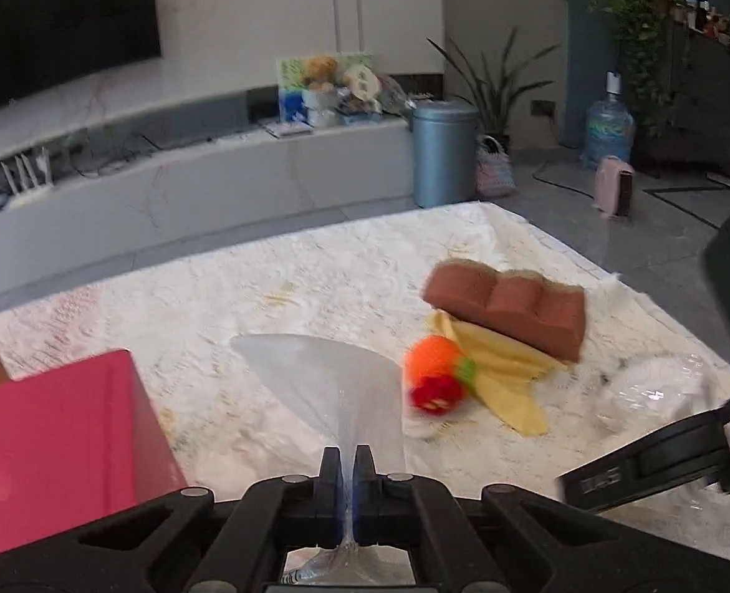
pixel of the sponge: (505, 308)
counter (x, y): (224, 305)
